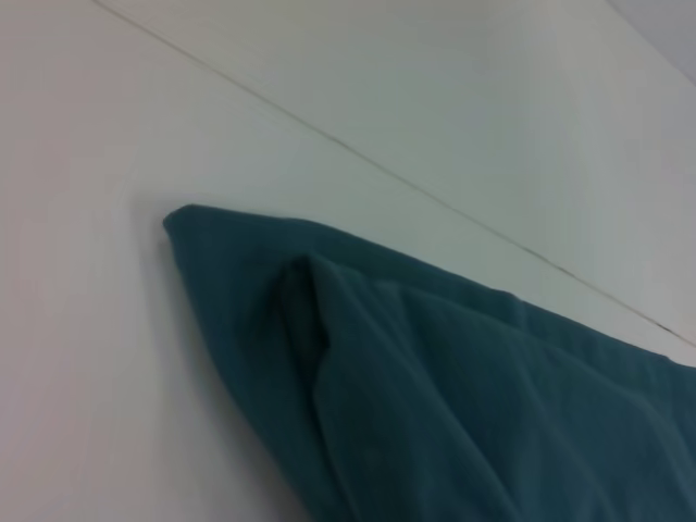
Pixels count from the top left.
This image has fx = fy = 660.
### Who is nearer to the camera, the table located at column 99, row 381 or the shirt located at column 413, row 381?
The table.

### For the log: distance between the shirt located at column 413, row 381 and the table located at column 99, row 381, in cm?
11 centimetres.

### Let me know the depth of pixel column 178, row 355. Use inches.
8 inches.

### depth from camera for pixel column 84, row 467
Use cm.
18 centimetres.

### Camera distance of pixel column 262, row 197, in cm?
27 centimetres.

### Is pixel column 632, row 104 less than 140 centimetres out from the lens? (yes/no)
Yes.

